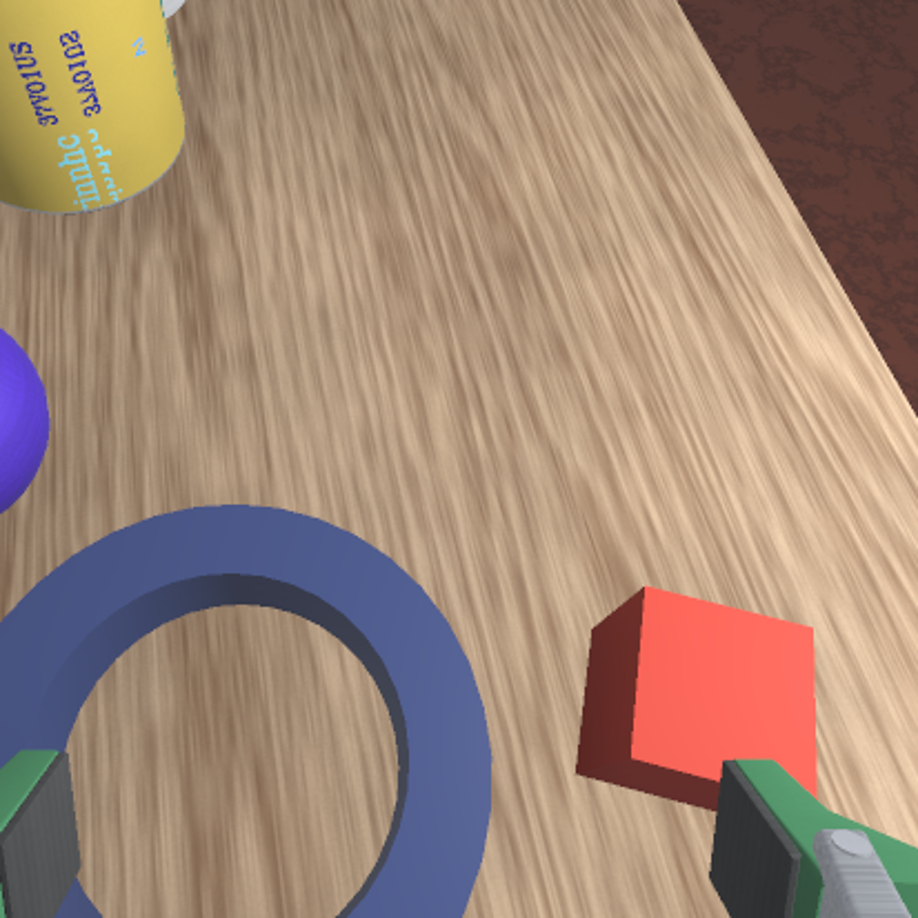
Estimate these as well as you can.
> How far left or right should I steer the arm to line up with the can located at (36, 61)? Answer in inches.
left 3.6 inches
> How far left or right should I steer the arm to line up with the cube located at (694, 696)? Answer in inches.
right 2.4 inches
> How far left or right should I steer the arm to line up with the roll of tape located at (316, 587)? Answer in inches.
left 0.7 inches
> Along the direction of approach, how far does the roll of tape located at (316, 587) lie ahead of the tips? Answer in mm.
46 millimeters
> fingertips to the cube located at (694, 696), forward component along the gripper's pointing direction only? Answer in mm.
26 millimeters
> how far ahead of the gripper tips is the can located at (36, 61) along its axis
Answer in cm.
9.9 centimeters
